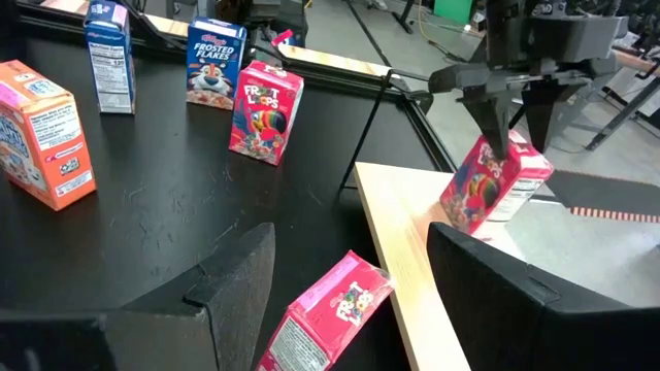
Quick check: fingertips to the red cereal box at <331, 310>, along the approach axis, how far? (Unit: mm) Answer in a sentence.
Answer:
Looking down the gripper's axis, the fingertips are behind the red cereal box at <331, 310> by 72 mm.
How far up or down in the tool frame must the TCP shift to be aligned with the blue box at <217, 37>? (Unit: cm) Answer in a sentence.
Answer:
The gripper's vertical error to the blue box at <217, 37>, expressed in its own frame, is 8.3 cm up.
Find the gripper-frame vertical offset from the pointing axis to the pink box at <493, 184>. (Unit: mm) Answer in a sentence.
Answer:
The TCP, moving up or down in the gripper's frame to center on the pink box at <493, 184>, needs to go 80 mm down.
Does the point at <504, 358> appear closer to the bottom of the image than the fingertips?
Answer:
Yes.
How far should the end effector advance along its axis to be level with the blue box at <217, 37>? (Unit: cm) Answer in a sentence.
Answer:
To be level with the blue box at <217, 37>, the gripper must still advance 40.7 cm.
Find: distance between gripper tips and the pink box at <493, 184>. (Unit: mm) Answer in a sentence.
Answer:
The gap from the gripper tips to the pink box at <493, 184> is around 326 mm.
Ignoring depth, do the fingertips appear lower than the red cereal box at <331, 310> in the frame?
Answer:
No.
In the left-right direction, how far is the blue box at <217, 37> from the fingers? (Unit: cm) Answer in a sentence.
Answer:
The horizontal offset in the image from the tool tip to the blue box at <217, 37> is 16.5 cm left.
